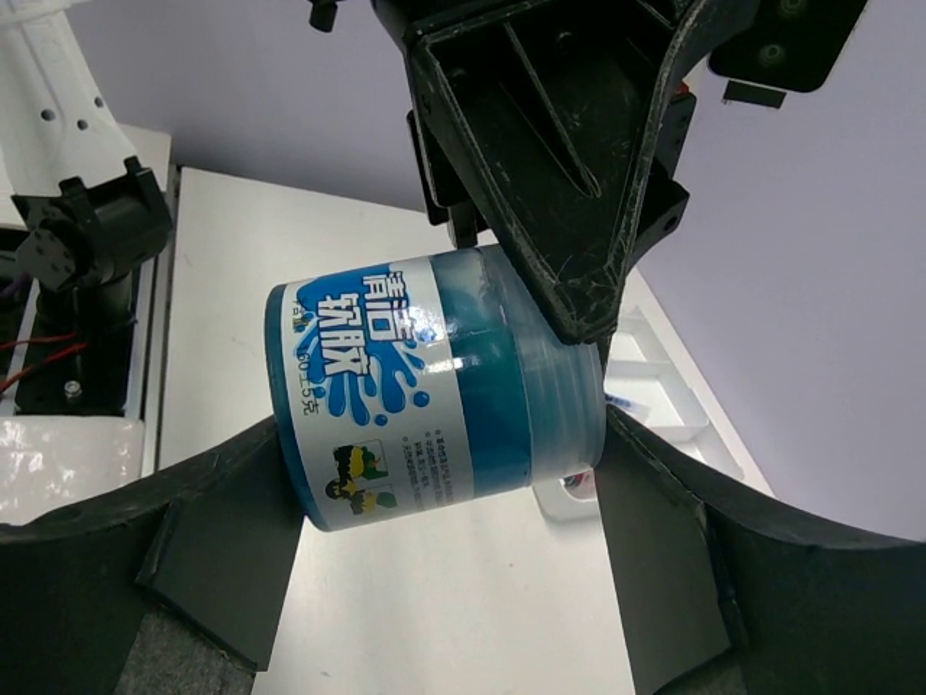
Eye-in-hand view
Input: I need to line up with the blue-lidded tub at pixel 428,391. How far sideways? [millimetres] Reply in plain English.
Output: I'd say 3 mm to the left.
